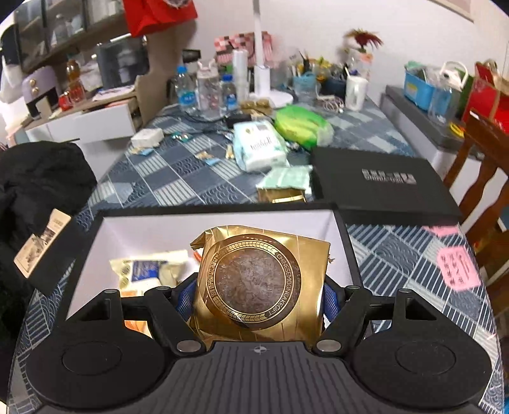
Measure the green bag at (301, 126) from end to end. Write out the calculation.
Actual size ~ 15.8 cm
Endpoints: (274, 114), (332, 141)
Size in the image = sqrt((332 - 274)**2 + (141 - 114)**2) = 64 px
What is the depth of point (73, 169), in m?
0.428
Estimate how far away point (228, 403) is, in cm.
3.7
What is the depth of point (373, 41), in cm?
69.8
